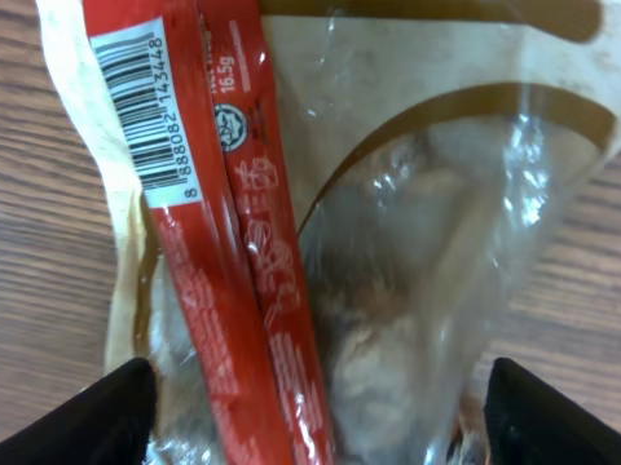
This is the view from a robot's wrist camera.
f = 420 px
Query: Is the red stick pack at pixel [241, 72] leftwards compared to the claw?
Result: Yes.
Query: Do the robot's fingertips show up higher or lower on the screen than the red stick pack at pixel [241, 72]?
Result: Lower.
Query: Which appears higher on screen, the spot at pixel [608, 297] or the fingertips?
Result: The spot at pixel [608, 297].
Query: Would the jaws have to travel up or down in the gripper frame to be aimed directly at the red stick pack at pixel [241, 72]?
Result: Up.
